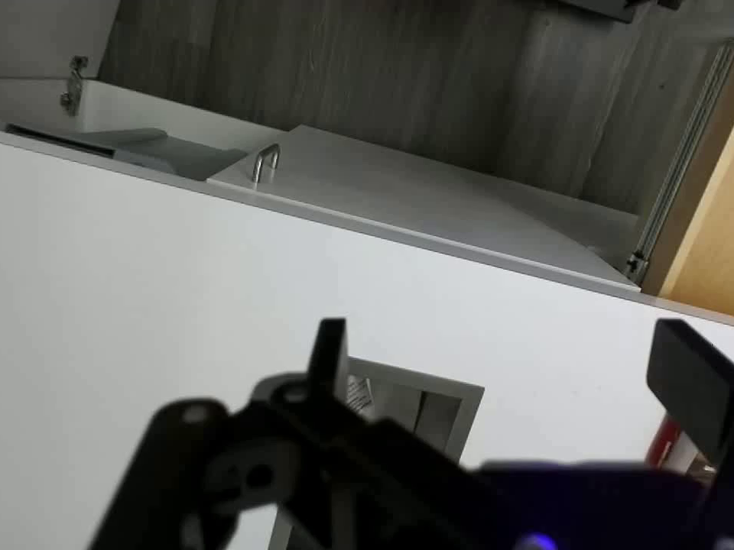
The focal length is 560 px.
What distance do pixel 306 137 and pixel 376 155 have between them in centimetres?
13.8

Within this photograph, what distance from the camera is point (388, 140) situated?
4.222 feet

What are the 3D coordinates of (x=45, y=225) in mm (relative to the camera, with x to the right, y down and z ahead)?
(-275, -42, 494)

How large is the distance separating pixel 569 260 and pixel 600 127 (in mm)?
815

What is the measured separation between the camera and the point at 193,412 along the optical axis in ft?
0.351

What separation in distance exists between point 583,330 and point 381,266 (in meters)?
0.199

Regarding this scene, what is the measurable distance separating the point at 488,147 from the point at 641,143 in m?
0.357

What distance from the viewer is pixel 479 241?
577 millimetres

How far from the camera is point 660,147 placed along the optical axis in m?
1.287

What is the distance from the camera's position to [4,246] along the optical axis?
501mm

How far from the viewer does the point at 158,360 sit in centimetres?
53.3

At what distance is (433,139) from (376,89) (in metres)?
0.169

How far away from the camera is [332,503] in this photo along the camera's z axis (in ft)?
0.322

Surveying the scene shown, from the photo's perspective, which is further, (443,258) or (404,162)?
(404,162)

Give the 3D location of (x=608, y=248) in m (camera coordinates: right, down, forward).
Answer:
(0.314, -0.034, 0.718)

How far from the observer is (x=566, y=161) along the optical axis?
129.7cm

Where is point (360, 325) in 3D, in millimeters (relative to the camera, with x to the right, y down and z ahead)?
(-6, 46, 518)

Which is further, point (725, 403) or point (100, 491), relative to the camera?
point (100, 491)

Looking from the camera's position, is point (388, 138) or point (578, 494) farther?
point (388, 138)

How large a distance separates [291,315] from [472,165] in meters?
0.895

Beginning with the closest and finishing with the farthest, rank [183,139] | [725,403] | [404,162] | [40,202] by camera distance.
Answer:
[725,403] < [40,202] < [404,162] < [183,139]

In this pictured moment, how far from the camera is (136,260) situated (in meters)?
0.502

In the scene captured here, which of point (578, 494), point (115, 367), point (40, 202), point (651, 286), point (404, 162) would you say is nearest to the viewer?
point (578, 494)
